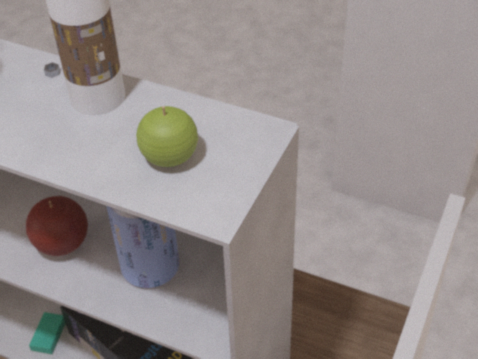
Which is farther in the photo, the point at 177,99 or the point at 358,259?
the point at 358,259

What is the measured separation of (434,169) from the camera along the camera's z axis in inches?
90.90

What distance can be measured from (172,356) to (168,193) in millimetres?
390

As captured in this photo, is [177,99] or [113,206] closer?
[113,206]

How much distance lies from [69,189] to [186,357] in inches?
15.56

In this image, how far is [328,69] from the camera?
3.002 meters

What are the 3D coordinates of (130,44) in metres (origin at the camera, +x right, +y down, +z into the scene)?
(-0.443, -0.549, 3.147)

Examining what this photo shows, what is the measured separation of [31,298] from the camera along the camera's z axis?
121.9 cm

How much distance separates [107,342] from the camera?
1077 millimetres

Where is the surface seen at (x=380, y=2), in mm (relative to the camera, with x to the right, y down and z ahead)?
(365, -456, 1994)

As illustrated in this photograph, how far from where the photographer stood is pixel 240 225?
0.714 m

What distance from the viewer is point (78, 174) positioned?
0.765 metres

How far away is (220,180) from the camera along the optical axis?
754 mm

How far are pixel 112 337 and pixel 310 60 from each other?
6.970ft

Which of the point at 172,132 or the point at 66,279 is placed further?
the point at 66,279

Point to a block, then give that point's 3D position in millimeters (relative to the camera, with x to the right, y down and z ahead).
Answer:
(47,333), at (-286, 229, 1153)

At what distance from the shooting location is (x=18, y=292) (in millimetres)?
1227

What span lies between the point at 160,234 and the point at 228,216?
179mm
